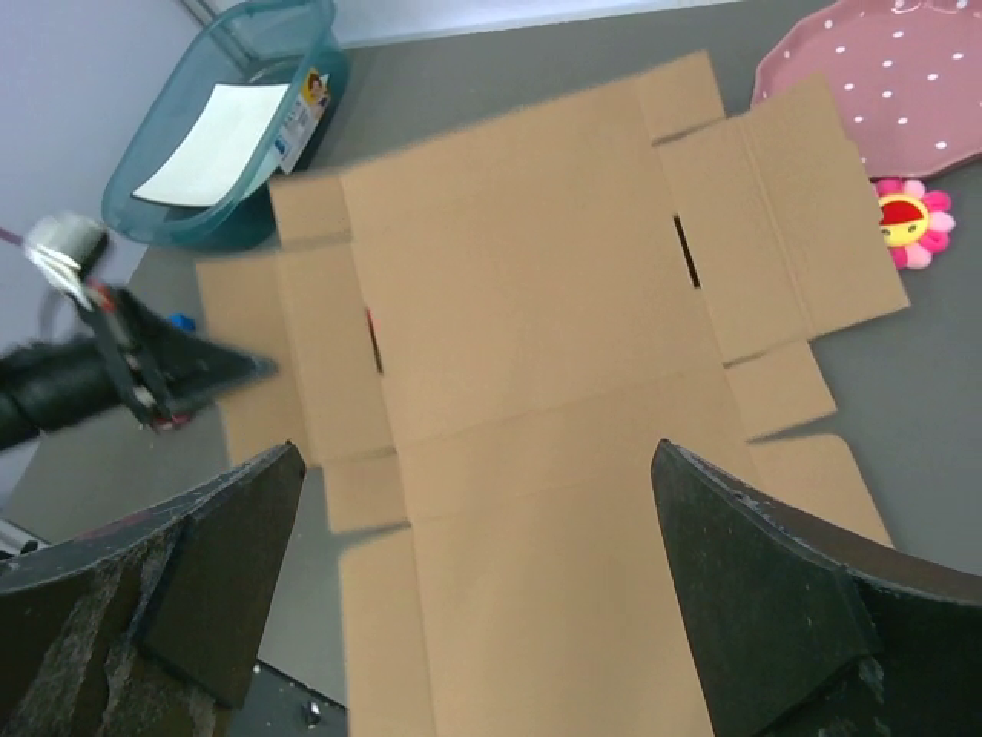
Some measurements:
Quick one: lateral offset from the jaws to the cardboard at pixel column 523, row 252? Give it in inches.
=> 1.2 in to the right, roughly.
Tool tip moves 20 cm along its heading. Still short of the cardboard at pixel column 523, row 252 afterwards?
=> yes
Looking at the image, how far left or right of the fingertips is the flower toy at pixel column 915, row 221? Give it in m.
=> Close to 0.299 m to the right.
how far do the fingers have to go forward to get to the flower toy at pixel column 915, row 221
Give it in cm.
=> That'd be 26.5 cm.
